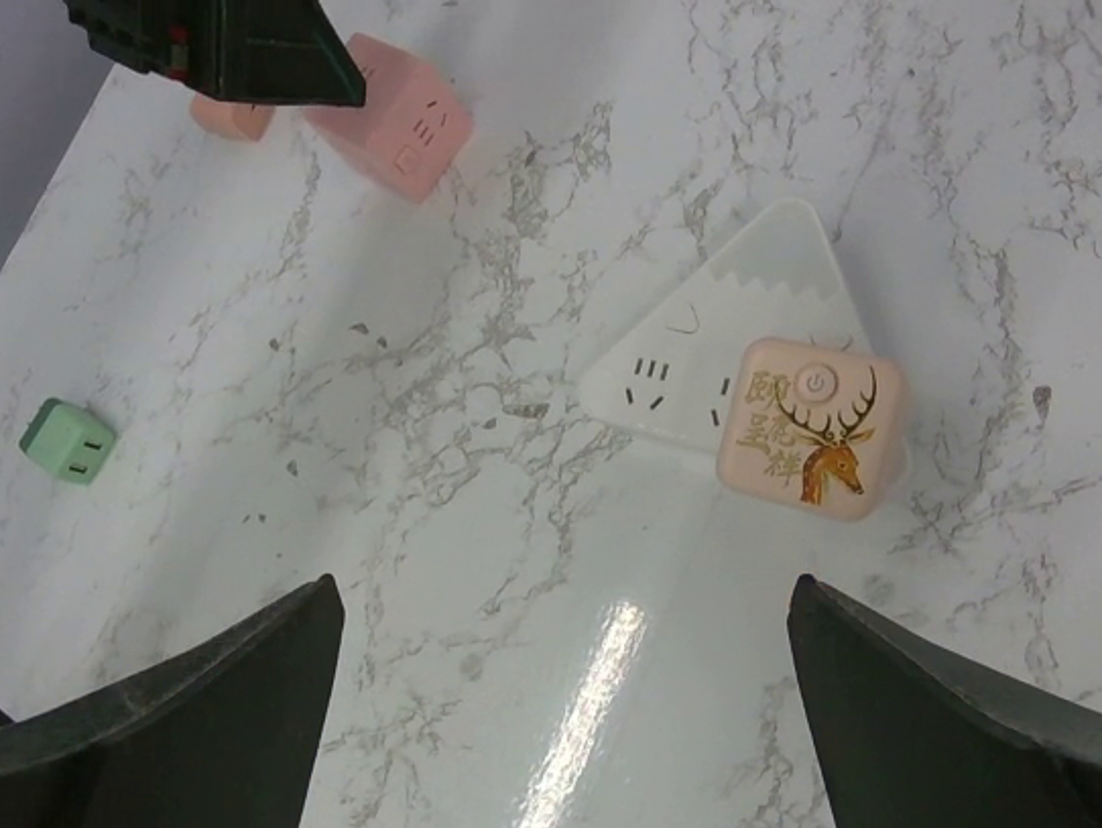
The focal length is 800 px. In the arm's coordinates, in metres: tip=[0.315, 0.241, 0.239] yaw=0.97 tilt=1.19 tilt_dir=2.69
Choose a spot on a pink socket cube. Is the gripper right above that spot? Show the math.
Pink socket cube: pixel (411, 127)
Where the gripper would land: (741, 679)
Gap right in the image ≈ -0.153 m
Gap up in the image ≈ 0.300 m
Image right, in the arm's axes = (cos(yaw), sin(yaw)) = (cos(0.97), sin(0.97)) = (0.565, 0.825)
Image up, in the arm's axes = (-sin(yaw), cos(yaw)) = (-0.825, 0.565)
Move = gap right × image right + gap up × image up = -0.153 × (0.565, 0.825) + 0.300 × (-0.825, 0.565) = (-0.334, 0.043) m
New position = tip + move = (0.315, 0.241) + (-0.334, 0.043) = (-0.019, 0.284) m
Length of the move = √((-0.334)² + 0.043²) = 0.337 m
Lined up (within 0.02 m)? 0.337 ≥ 0.02, so no
